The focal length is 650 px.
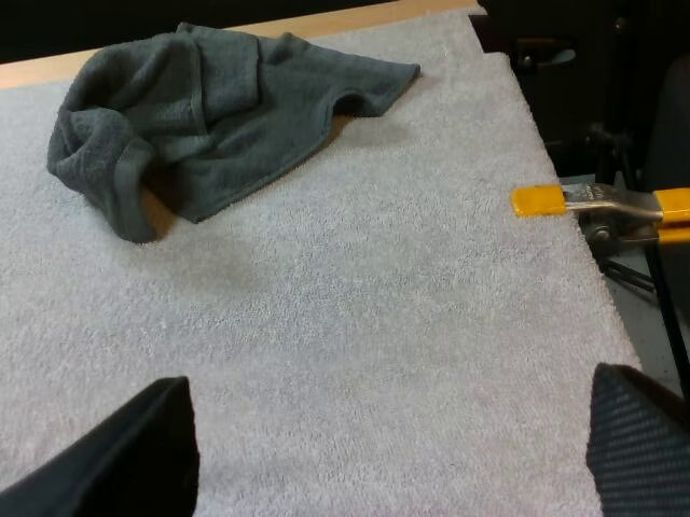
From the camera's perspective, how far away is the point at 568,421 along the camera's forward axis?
0.348 meters

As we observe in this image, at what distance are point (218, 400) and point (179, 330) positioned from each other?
0.065 meters

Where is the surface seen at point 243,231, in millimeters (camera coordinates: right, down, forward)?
(-81, -28, 486)

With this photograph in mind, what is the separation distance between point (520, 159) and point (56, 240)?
0.359 metres

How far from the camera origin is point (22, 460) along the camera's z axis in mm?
376

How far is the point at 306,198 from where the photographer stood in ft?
1.649

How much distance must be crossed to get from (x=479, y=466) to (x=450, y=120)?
0.313 meters

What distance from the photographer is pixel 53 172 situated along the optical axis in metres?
0.477

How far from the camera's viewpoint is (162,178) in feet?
1.722

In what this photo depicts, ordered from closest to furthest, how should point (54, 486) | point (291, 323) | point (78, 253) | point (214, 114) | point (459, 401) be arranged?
point (54, 486)
point (459, 401)
point (291, 323)
point (78, 253)
point (214, 114)

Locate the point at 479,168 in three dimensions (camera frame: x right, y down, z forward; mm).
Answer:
(97, -77, 505)

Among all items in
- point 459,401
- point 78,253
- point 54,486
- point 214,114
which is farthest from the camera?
point 214,114

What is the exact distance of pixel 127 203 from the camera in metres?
0.453

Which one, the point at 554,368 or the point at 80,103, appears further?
the point at 80,103

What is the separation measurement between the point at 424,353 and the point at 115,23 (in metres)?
0.592

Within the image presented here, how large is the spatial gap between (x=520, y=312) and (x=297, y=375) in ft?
0.464

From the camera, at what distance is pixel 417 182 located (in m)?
0.502

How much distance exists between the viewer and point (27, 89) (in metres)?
0.665

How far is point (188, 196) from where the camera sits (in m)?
0.512

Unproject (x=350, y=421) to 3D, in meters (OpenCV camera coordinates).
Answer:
(-0.001, 0.085, 0.366)

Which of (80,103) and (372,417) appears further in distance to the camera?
(80,103)

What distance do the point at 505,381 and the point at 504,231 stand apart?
0.124 meters
